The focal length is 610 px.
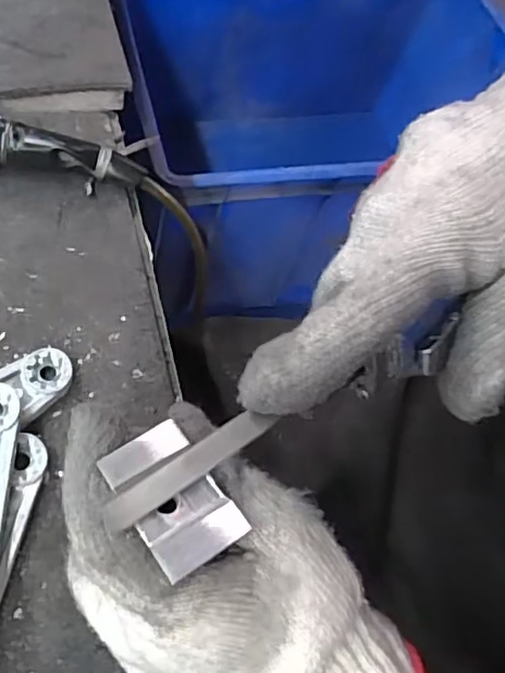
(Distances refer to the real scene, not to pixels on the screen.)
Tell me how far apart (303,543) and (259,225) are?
1.770 ft

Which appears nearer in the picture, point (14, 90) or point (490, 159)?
point (490, 159)

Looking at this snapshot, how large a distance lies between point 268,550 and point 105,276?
0.603ft

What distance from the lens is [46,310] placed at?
318 millimetres

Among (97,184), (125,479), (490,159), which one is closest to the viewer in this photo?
(125,479)

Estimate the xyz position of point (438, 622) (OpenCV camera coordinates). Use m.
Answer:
(0.097, 0.156, 0.378)

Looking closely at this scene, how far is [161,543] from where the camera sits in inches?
7.55

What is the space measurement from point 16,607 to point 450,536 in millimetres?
227

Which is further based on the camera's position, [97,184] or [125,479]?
[97,184]

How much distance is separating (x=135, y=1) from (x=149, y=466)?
79.2 cm

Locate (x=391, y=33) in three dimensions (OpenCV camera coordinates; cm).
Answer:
(22.2, -50.8, 104.0)

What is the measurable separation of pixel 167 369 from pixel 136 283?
2.14 inches

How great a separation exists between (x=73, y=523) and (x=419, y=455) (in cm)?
23.5

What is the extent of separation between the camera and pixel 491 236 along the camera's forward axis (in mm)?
228

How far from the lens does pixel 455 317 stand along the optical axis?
0.24 meters

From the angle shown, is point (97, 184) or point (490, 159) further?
point (97, 184)

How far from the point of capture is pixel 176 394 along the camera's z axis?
323 mm

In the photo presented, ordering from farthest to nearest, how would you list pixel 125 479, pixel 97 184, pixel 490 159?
pixel 97 184, pixel 490 159, pixel 125 479

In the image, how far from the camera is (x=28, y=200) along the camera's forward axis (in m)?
0.35

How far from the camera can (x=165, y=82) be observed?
960mm

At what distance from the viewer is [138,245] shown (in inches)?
13.95

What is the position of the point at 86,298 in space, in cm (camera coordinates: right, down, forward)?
(-9.4, -2.1, 32.9)

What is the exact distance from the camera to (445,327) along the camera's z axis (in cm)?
24.1
